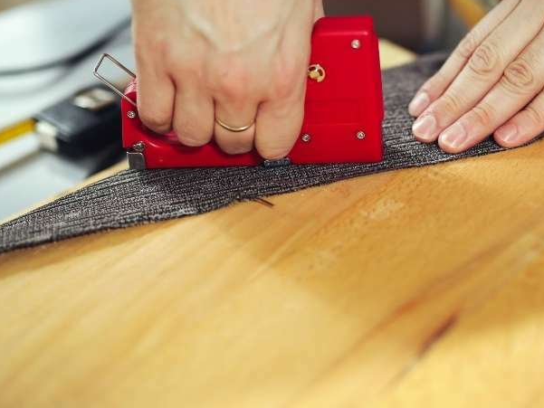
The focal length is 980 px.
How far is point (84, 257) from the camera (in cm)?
52.4
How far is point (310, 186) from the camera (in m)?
0.565
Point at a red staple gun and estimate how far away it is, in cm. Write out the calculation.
Position in the image: (325, 109)
Edge pixels: (124, 147), (382, 84)
Size in the image = √((382 − 124)² + (147 − 84)²) = 266 px
True size ≈ 15.5 cm
Depth = focal length × true size / size in the image = 980 × 15.5 / 266 = 57.1 cm
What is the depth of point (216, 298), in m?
0.489
